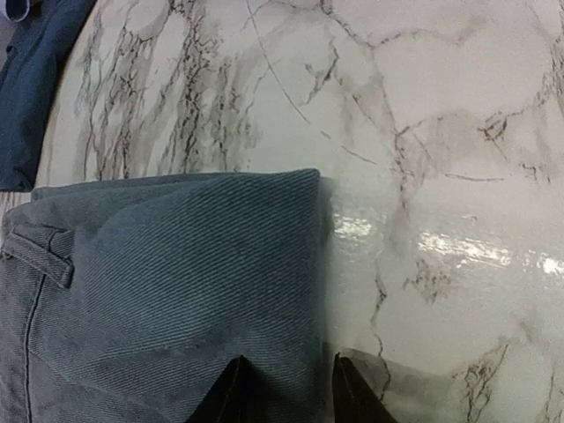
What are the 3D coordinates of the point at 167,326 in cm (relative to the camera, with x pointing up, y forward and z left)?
(-3.9, 9.5, 4.2)

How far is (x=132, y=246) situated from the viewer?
98 millimetres

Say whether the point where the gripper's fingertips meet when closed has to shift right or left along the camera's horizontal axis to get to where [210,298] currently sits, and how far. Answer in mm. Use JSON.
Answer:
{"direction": "left", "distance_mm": 26}

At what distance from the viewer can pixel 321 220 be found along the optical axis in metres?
0.107

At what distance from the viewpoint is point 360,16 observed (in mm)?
109

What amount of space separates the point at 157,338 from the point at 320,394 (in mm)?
65

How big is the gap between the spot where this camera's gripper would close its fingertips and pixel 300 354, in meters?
0.008

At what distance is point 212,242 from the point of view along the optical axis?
9.0cm

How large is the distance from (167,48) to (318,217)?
0.136m

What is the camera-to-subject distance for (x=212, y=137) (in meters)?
0.127

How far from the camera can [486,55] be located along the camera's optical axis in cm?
9.0

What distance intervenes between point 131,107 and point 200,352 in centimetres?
13.9

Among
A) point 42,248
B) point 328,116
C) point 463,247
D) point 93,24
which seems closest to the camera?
point 463,247

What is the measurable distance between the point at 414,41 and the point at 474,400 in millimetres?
142

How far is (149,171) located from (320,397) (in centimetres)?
13.0

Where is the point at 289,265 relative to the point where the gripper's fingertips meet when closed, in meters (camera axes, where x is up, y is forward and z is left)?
(0.038, 0.001, 0.000)

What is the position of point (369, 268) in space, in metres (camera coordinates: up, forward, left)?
(-0.018, 0.100, -0.028)

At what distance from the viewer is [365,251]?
10.1cm

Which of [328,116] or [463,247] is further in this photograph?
[328,116]

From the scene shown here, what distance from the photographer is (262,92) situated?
0.121m

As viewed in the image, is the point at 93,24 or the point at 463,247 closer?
the point at 463,247

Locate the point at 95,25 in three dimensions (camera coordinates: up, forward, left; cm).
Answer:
(17.4, 19.1, 17.4)

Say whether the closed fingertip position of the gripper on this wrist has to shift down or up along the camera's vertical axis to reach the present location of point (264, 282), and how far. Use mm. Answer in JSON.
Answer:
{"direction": "up", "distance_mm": 33}

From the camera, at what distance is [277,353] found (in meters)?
0.092

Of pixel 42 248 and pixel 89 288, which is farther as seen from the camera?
pixel 42 248

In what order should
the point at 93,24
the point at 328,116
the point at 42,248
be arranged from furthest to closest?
1. the point at 93,24
2. the point at 42,248
3. the point at 328,116

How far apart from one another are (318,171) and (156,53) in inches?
5.20
